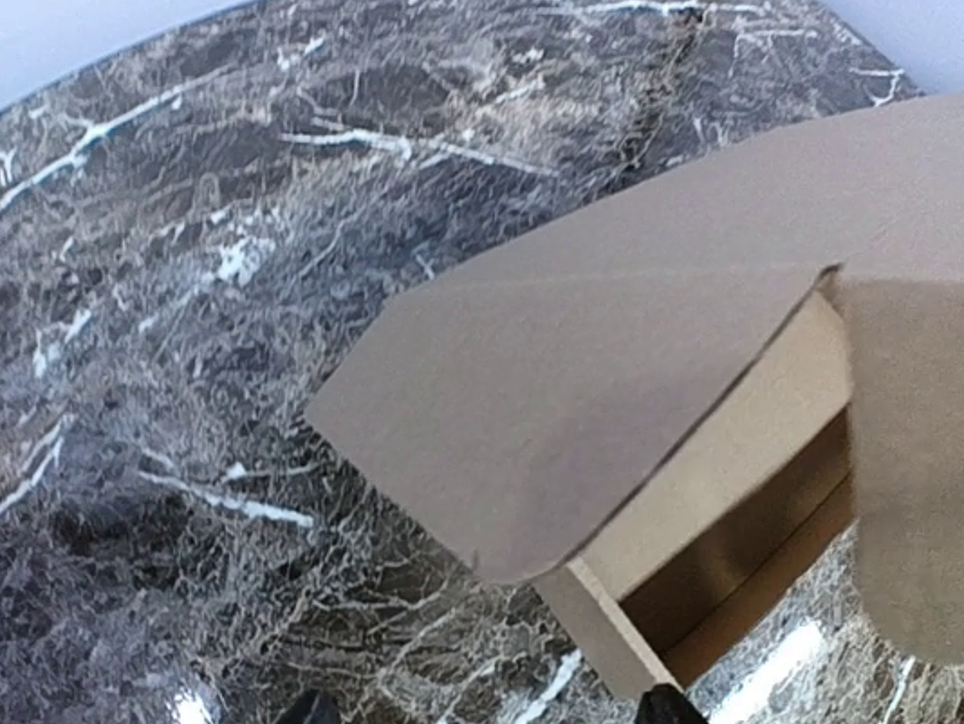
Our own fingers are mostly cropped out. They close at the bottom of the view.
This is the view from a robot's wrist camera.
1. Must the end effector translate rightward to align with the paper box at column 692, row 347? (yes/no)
Yes.
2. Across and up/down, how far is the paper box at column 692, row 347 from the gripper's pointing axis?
The gripper should go 2.7 cm right and 5.9 cm up.
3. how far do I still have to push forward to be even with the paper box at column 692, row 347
Something like 1.6 cm.
